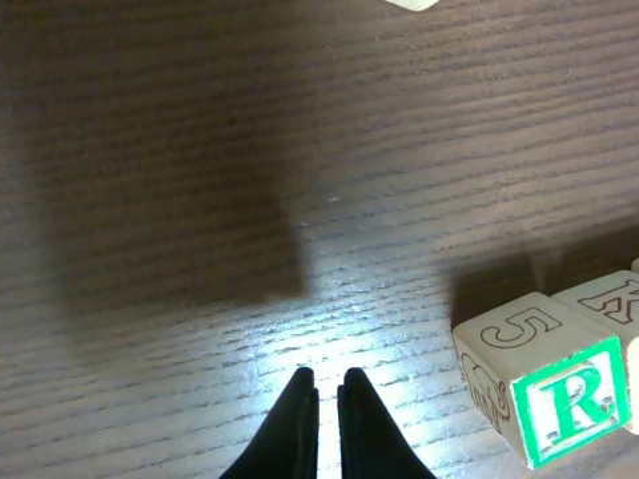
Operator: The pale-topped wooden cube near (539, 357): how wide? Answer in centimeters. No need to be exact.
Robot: About 4 cm across.
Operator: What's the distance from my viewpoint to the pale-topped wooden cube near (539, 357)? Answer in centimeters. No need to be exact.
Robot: Roughly 10 cm.
